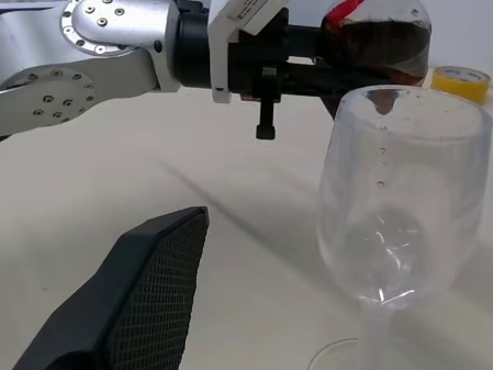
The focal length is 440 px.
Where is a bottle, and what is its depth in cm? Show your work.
Position in the image: (376, 30)
Opposite edges: (336, 3), (426, 12)
Size in pixels = √((426 − 336)² + (12 − 3)²) = 90 px
Actual size ≈ 5.7 cm
Distance from the camera = focal length × actual size / size in pixels = 440 × 5.7 / 90 = 27.9 cm
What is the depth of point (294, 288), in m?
0.316
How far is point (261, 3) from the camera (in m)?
0.236
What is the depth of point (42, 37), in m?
0.257
